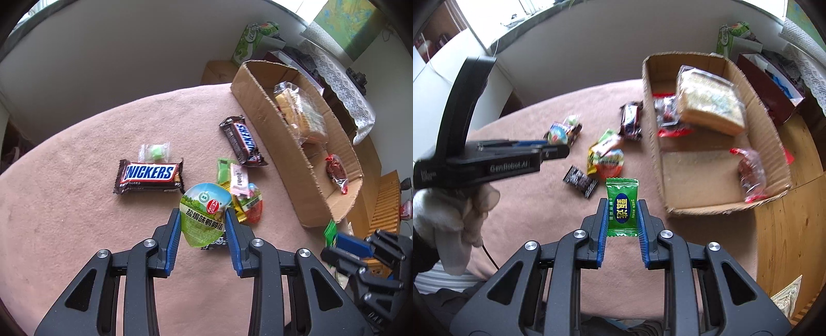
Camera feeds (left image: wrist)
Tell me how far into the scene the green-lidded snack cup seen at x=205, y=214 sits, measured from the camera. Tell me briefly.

The green-lidded snack cup seen at x=205, y=214 lies at roughly 10.8 cm from the camera.

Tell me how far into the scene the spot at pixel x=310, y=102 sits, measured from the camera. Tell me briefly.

The spot at pixel x=310, y=102 lies at roughly 20.0 cm from the camera.

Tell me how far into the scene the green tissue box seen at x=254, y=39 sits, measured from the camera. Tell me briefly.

The green tissue box seen at x=254, y=39 lies at roughly 50.7 cm from the camera.

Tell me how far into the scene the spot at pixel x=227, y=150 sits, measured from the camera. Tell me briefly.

The spot at pixel x=227, y=150 lies at roughly 20.3 cm from the camera.

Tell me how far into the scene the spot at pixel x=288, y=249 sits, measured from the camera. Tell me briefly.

The spot at pixel x=288, y=249 lies at roughly 17.5 cm from the camera.

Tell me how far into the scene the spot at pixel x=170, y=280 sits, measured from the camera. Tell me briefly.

The spot at pixel x=170, y=280 lies at roughly 13.7 cm from the camera.

